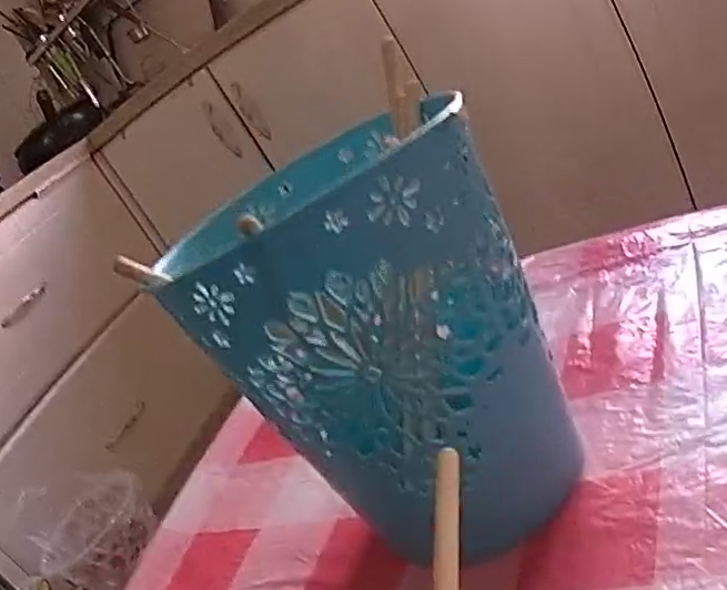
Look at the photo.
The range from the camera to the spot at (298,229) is 19.4 cm.
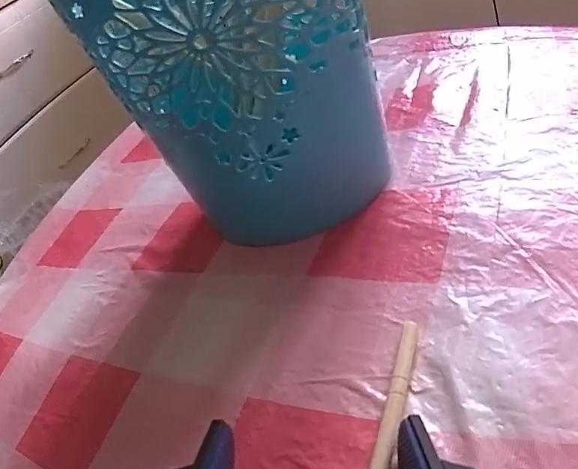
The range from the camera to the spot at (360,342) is 15.3 cm.
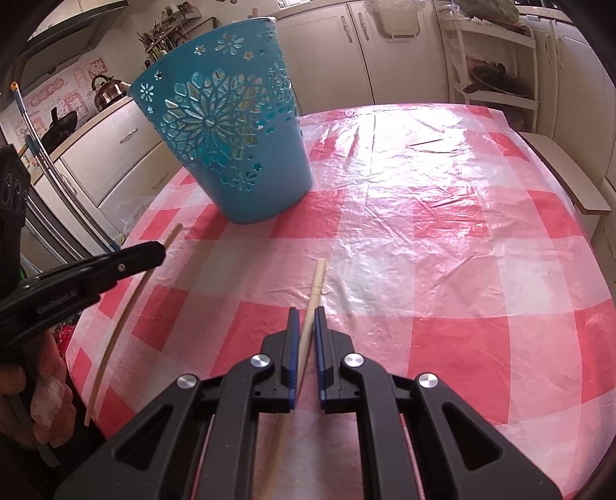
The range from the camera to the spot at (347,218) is 17.5 cm.
